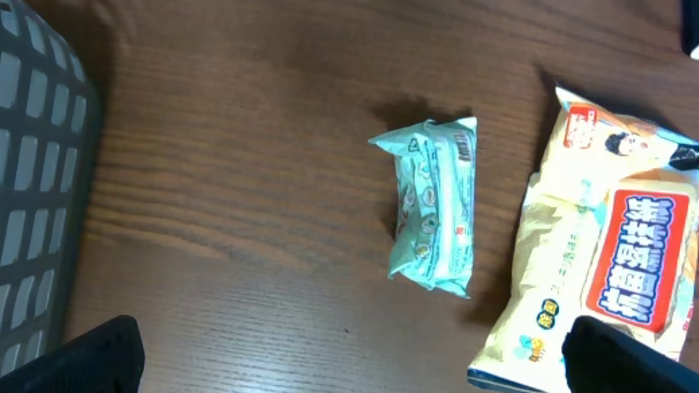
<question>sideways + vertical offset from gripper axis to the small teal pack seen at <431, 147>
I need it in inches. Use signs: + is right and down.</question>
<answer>+2.1, +1.1</answer>
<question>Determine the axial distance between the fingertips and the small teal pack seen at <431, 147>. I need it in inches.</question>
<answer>7.6</answer>
